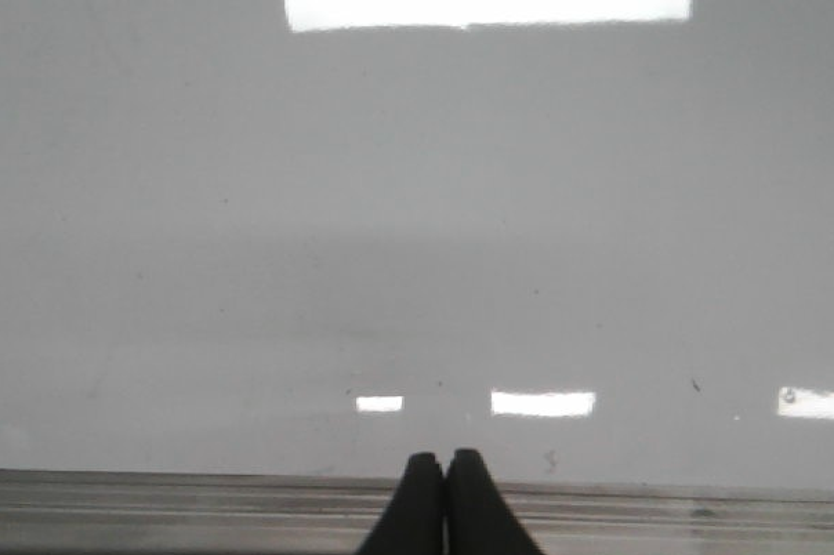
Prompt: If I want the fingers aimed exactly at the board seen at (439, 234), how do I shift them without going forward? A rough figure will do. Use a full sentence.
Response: Centering the claw on the board means moving it 0 centimetres left and 3 centimetres up.

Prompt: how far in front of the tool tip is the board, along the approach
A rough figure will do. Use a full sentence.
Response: Along the tool axis, the board sits beyond the tool tip by 7 centimetres.

